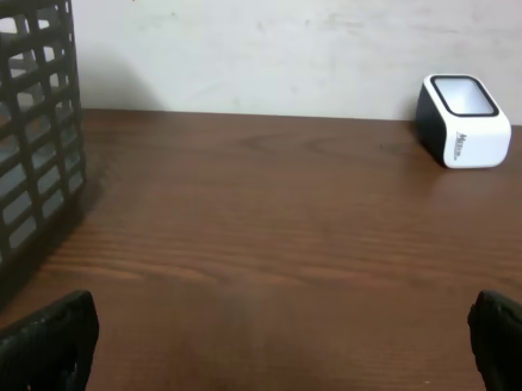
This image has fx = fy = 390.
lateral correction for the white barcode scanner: Right
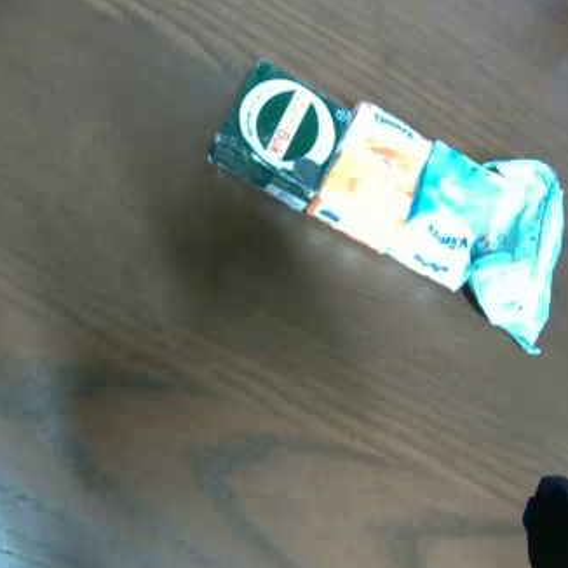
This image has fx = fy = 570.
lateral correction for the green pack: Right
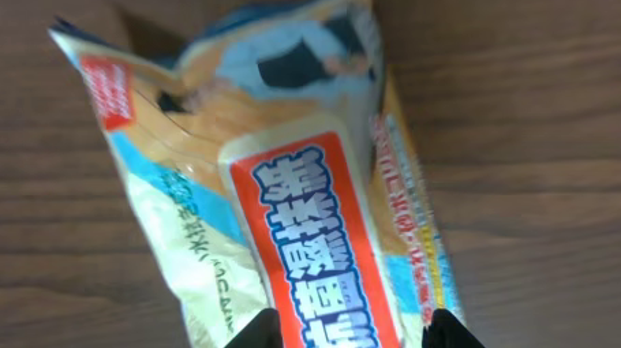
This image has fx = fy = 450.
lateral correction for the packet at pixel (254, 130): Left
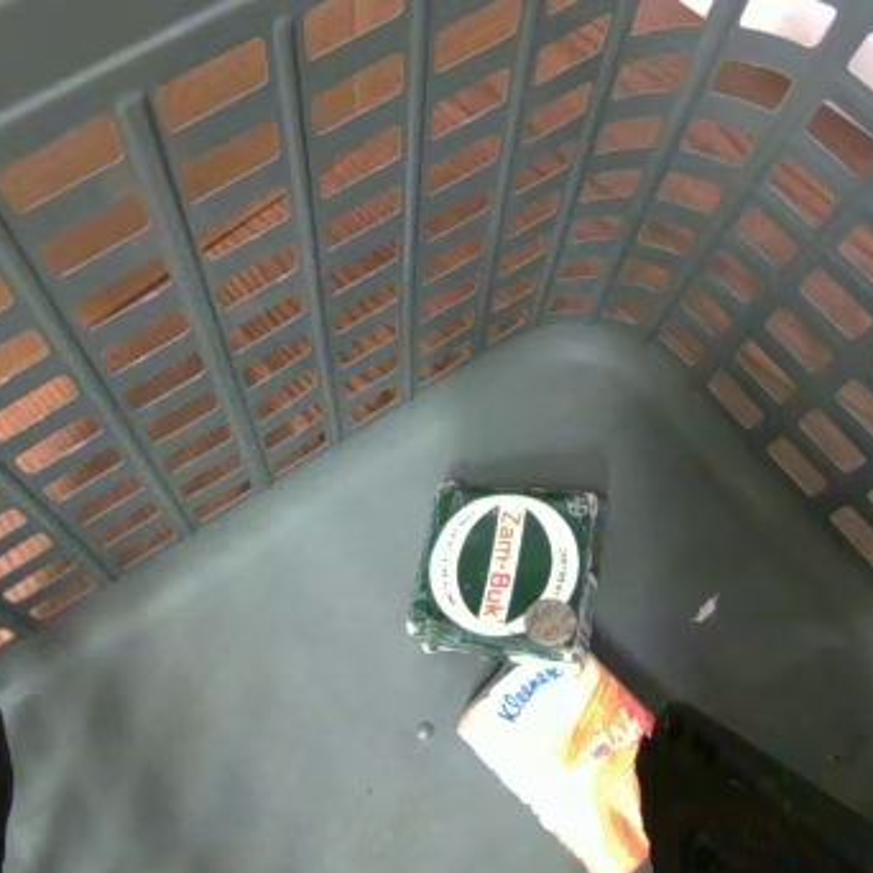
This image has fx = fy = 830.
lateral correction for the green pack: Right
